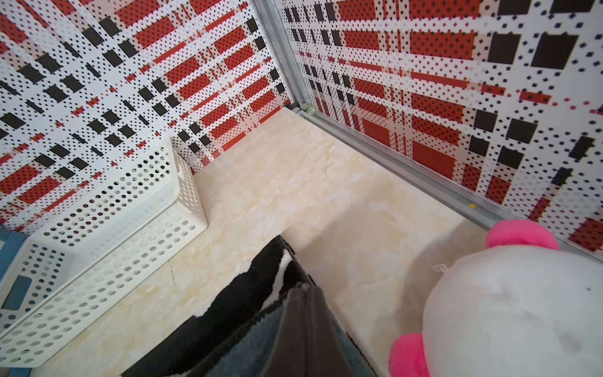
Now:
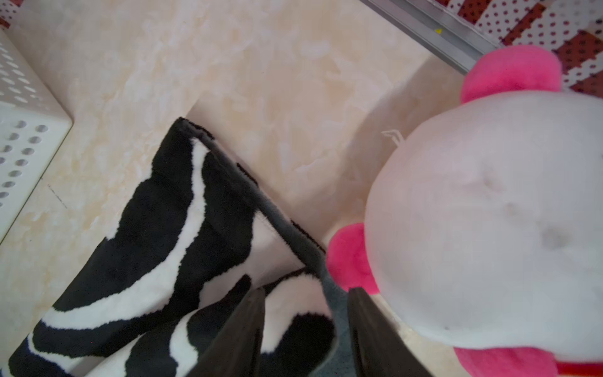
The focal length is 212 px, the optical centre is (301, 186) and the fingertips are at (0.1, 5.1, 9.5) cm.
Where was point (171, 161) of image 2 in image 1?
[266, 262]
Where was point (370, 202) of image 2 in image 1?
[425, 312]
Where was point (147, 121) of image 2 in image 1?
[255, 234]
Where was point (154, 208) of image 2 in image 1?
[240, 297]
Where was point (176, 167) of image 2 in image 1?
[267, 267]
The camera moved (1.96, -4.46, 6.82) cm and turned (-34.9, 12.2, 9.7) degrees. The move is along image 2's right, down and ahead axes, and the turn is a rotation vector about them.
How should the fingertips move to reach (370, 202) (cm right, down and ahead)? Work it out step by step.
Same point in image 1: (425, 312)
Lens distortion: small, but non-square pixels can throw off triangulation
Depth by eye ≈ 12.0 cm
Right of the camera = (x - centre x) × depth / focal length = (370 - 301) × 12.0 / 212 = 3.9 cm
Down from the camera = (y - centre y) × depth / focal length = (202 - 186) × 12.0 / 212 = 0.9 cm
From the fingertips = (right, down, depth) - fingertips = (3.9, 0.9, 12.0) - (0.1, 5.1, 9.5) = (3.8, -4.2, 2.5) cm
Would the fingertips close on that exact spot? no
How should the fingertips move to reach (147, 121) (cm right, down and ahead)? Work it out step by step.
Same point in image 1: (255, 234)
Lens distortion: small
Corrected for the turn = (255, 234) rotated by (34.9, -12.2, -9.7) degrees = (198, 111)
Parallax in x = 198 - 147 = 51 px
Pixels from centre = 198 - 301 = -103 px
Depth = (focal length × move right - pixels from centre × move ahead) / parallax = (212 × 1.96 - (-103) × 6.82) / 51 = (415.52 - (-702.46)) / 51 = 1117.98 / 51 = 21.9 cm
Right of the camera ≈ -15.9 cm
Down from the camera ≈ -6.3 cm
From the fingertips = (right, down, depth) - fingertips = (-15.9, -6.3, 21.9) - (0.1, 5.1, 9.5) = (-16.0, -11.4, 12.4) cm
Would the fingertips close on that exact spot? no
